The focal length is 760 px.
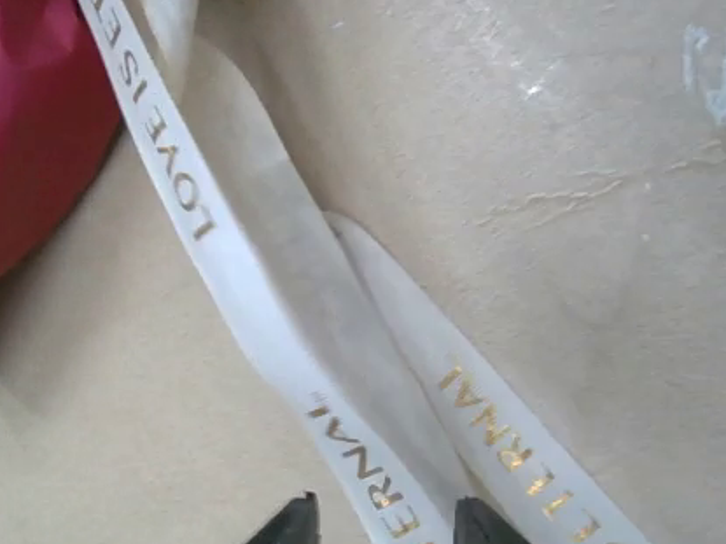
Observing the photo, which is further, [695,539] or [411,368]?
[411,368]

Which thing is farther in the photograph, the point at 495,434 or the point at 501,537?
the point at 495,434

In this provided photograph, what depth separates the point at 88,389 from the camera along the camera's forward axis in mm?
275

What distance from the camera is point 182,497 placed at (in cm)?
25.8

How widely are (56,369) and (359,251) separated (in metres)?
0.133

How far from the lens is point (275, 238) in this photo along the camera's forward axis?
0.197m

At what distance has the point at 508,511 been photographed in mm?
204

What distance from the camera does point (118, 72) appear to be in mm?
198

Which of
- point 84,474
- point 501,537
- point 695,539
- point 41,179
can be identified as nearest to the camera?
point 501,537

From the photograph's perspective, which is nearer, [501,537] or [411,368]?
[501,537]

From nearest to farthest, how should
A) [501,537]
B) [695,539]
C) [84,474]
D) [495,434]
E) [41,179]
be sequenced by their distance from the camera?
[501,537] < [695,539] < [495,434] < [41,179] < [84,474]

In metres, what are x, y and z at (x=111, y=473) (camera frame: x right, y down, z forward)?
(-0.090, 0.073, 0.272)

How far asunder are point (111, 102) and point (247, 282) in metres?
0.091

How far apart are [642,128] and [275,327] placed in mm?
102

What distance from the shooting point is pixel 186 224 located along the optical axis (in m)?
0.193

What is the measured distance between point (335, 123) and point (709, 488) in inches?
5.56

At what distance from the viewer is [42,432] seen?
0.286 meters

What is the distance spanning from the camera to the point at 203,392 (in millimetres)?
251

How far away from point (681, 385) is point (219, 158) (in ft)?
0.417

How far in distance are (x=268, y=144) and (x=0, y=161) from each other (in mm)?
82

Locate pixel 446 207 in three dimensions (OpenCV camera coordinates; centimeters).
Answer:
(2.3, -1.7, 20.9)

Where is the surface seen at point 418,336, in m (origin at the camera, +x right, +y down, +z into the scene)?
(0.016, 0.019, 0.214)

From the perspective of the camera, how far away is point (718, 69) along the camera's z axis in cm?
17.7
